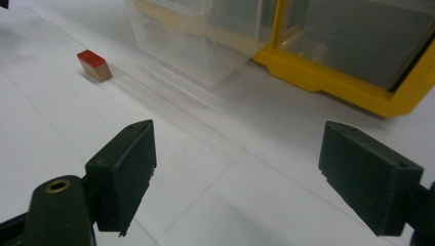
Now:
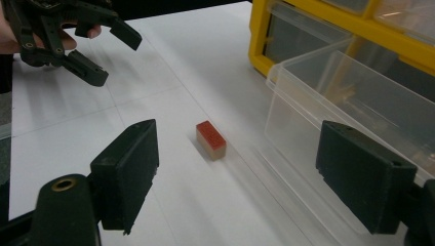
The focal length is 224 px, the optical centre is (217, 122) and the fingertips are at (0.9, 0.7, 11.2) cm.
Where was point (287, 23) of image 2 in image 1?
out of view
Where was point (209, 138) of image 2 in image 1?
[90, 61]
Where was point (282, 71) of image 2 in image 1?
out of view
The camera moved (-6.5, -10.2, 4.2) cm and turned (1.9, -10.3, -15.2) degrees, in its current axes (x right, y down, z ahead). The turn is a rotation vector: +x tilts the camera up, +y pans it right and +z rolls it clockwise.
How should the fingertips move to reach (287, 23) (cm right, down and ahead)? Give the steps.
Same point in image 1: out of view, so can't triangulate
Depth ≈ 27.3 cm
Right of the camera ≈ 8.7 cm
Down from the camera ≈ -12.3 cm
From the fingertips = (right, down, depth) − fingertips = (8.7, -12.3, 27.3) − (0.9, 0.7, 11.2) = (7.8, -13.0, 16.1) cm
If I closed now, would that point be between the fingertips? no
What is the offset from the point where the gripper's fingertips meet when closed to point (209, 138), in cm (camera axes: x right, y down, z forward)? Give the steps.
Same point in image 1: (90, 61)
Lens distortion: small
Without the rotation = (90, 61) rotated by (-1.9, 10.3, 15.2) degrees = (157, 49)
Shift in y = 49 − 138 = -89 px
Pixels from centre = 49 − 122 = -73 px
Depth = (focal length × move down − pixels from centre × move ahead) ÷ shift = (224 × (-10.2) − (-73) × 4.2) ÷ (-89) = (-2284.8 − (-306.6)) ÷ (-89) = -1978.2 ÷ (-89) = 22.2 cm
Right of the camera = (x − centre x) × depth ÷ focal length = (209 − 217) × 22.2 ÷ 224 = -0.8 cm
Down from the camera = (y − centre y) × depth ÷ focal length = (138 − 122) × 22.2 ÷ 224 = 1.6 cm
From the fingertips = (right, down, depth) − fingertips = (-0.8, 1.6, 22.2) − (0.9, 0.7, 11.2) = (-1.7, 0.9, 11.0) cm
If I closed now, would that point be between the fingertips? no
